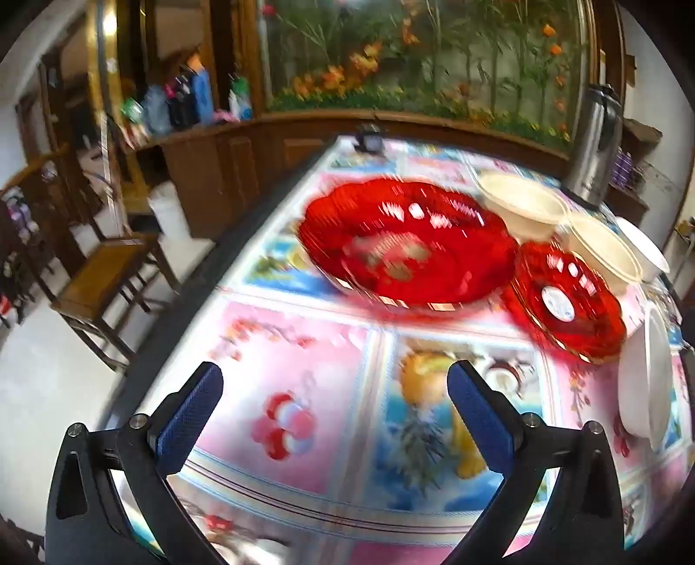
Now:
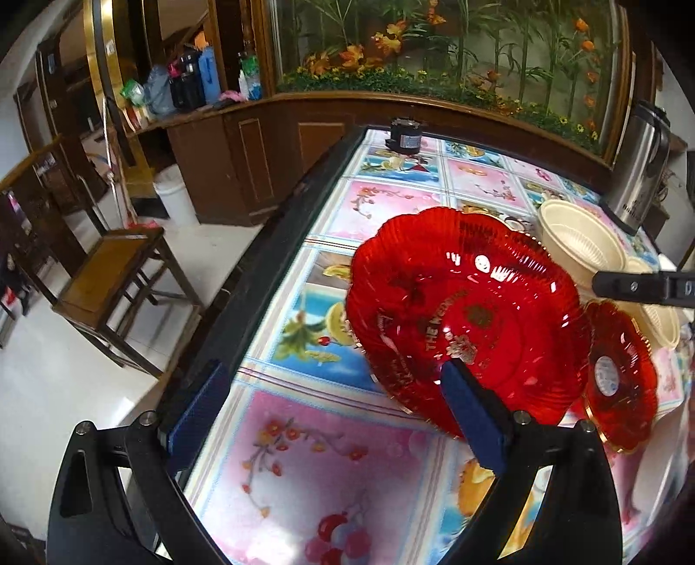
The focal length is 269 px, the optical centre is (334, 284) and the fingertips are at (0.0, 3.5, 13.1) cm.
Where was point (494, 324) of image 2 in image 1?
[430, 256]
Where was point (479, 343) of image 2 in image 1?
[415, 269]
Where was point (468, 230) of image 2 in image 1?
[406, 190]
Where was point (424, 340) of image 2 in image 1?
[366, 266]
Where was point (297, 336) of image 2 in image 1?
[265, 266]
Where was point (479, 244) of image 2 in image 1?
[414, 199]
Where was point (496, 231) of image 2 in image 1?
[431, 190]
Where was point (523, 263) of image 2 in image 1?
[453, 209]
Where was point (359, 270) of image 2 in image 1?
[311, 213]
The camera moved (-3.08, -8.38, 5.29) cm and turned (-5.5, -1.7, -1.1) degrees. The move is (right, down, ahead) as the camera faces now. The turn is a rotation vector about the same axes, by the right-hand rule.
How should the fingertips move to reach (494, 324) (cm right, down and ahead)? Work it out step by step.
Match in image 1: (430, 256)
Lens distortion: too large to triangulate
Depth by eye ≈ 20.0 cm
Right of the camera ≈ 13.8 cm
Down from the camera ≈ 3.4 cm
Offset = (right, down, depth) - fingertips = (13.8, 3.4, 20.0) - (0.0, 3.5, 13.1) = (13.8, -0.1, 6.9) cm
Would the fingertips close on that exact spot? no
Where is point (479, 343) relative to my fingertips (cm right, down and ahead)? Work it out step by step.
Match in image 1: (415, 269)
Lens distortion: too large to triangulate
Depth by eye ≈ 19.0 cm
Right of the camera ≈ 11.7 cm
Down from the camera ≈ 4.8 cm
Offset = (right, down, depth) - fingertips = (11.7, 4.8, 19.0) - (0.0, 3.5, 13.1) = (11.7, 1.3, 5.9) cm
Would the fingertips close on that exact spot? no
